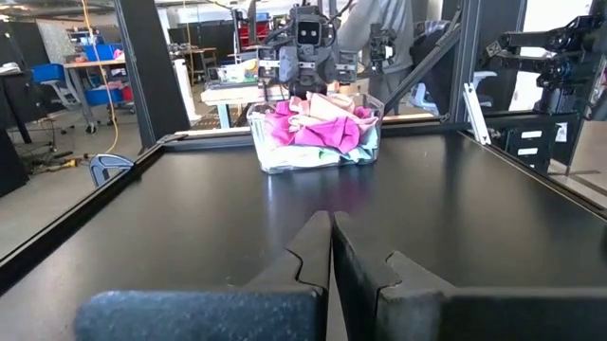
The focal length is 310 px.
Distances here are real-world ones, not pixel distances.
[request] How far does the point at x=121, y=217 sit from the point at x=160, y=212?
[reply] Around 0.060 m, point to point.
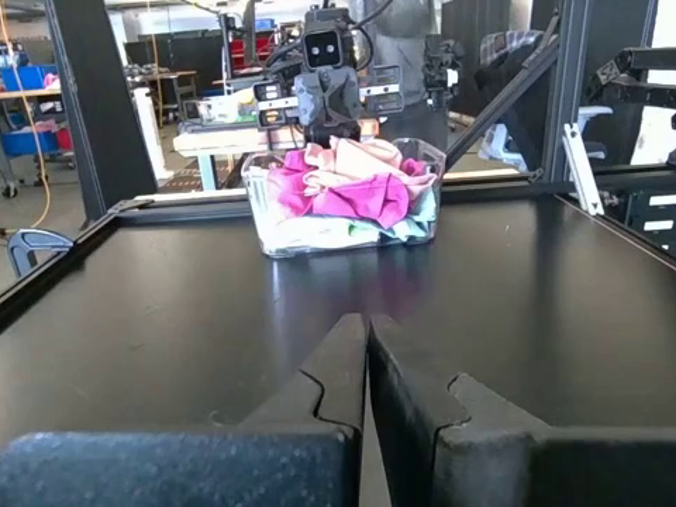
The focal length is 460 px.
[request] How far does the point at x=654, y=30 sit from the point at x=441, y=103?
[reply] Around 1.890 m, point to point.
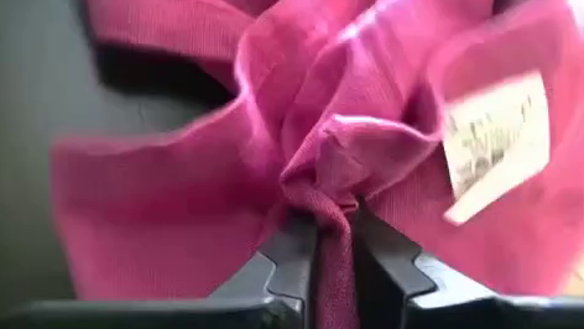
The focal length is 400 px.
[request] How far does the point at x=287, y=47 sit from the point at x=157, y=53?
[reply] Around 0.034 m, point to point.
